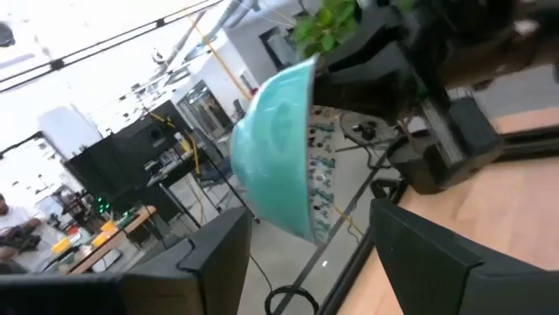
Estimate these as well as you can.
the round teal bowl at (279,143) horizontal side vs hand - Left
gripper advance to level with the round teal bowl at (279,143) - 4 cm
